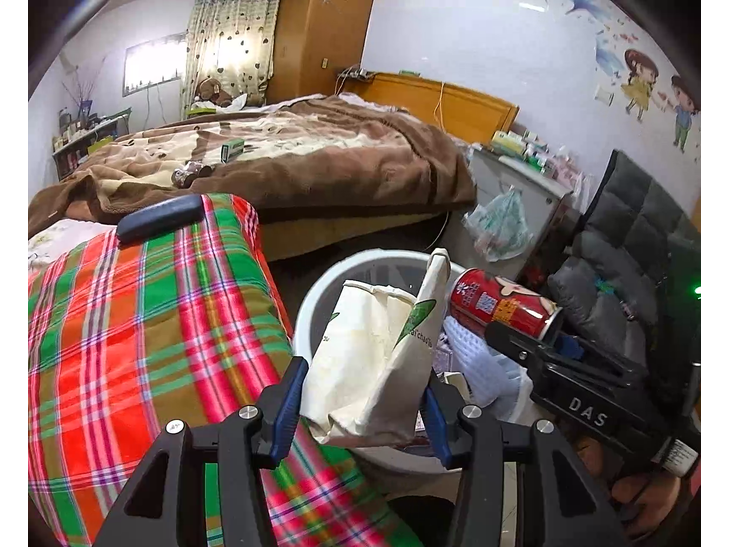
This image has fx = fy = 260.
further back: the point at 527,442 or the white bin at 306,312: The white bin at 306,312
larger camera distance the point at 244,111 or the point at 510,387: The point at 244,111
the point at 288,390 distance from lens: 8.6 cm
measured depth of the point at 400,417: 8.2 cm
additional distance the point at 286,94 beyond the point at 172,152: 94.3 cm
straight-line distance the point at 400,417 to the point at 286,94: 234.5 cm
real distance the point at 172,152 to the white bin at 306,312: 92.8 cm
